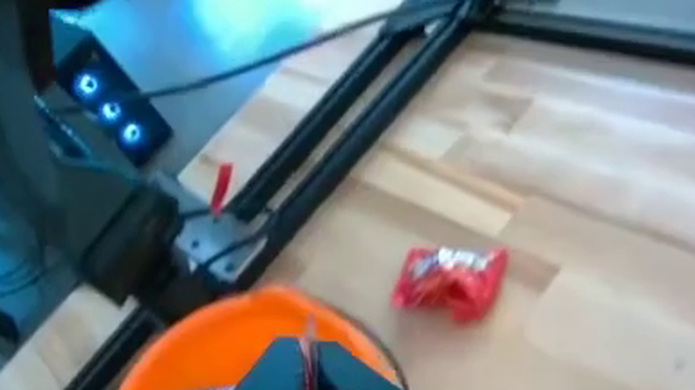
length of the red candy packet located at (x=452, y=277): 6.9 cm.
